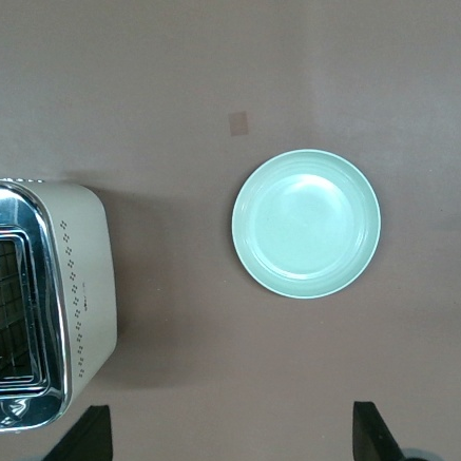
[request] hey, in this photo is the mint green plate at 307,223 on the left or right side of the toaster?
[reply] Right
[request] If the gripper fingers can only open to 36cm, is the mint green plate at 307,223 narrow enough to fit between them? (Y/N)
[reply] Y
